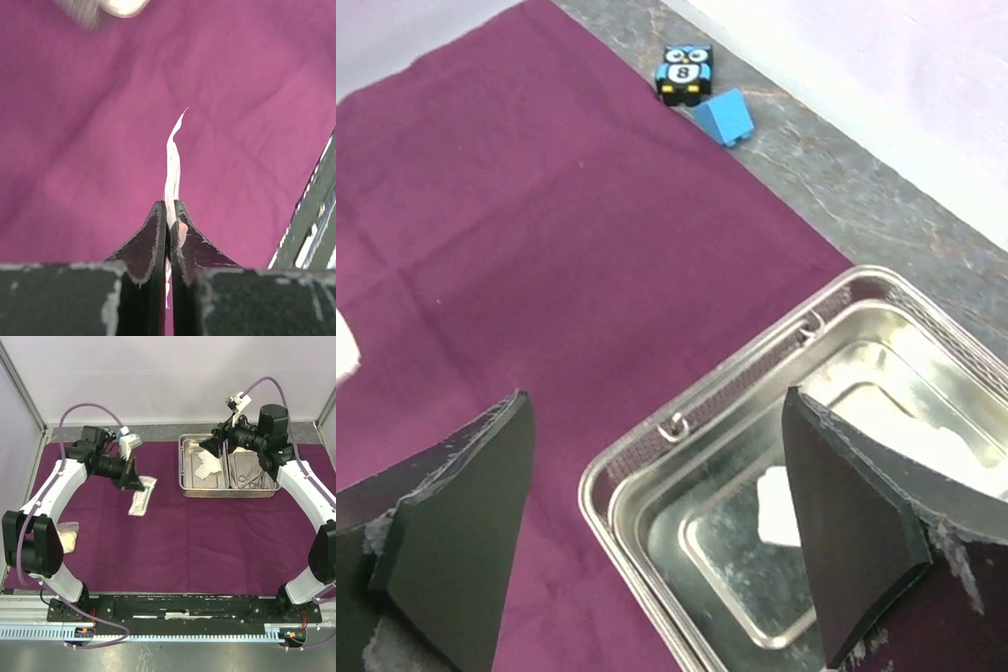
So how far away from us is the point at (929, 153) in this picture in inches?
About 20.2 in

Which of the point at (759, 74) or the point at (662, 337) is the shorter distance from the camera?
The point at (662, 337)

what depth is the point at (374, 297) at
[inches]
About 20.4 in

Is it the case that the point at (535, 358) is closer to the camera than the point at (826, 297)? Answer yes or no.
No

Quick one: depth of the point at (668, 587) in inches?
About 14.9 in

How far is it from the point at (535, 358) over to the point at (662, 337) in inches?
About 4.0 in

